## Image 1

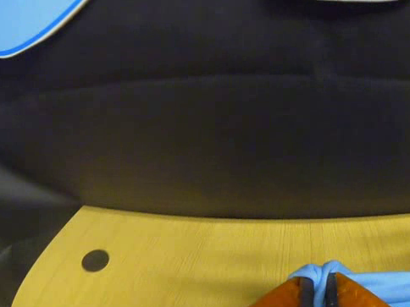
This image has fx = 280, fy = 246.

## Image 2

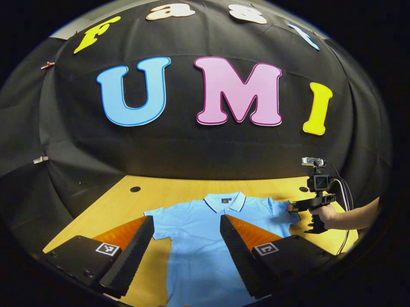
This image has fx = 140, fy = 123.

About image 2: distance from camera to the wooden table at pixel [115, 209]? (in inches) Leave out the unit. 15.5
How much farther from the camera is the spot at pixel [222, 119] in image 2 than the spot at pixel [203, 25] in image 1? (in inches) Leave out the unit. 11.7
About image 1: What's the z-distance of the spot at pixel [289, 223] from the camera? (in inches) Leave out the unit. 14.0
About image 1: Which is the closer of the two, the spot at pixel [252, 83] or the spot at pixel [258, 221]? spot at pixel [252, 83]
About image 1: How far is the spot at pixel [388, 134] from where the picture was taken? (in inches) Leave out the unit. 8.4
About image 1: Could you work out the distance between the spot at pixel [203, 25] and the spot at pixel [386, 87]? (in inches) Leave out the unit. 6.5
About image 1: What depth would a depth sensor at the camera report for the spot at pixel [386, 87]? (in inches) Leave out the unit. 7.2
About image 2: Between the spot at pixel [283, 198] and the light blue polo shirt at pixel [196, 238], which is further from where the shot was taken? spot at pixel [283, 198]
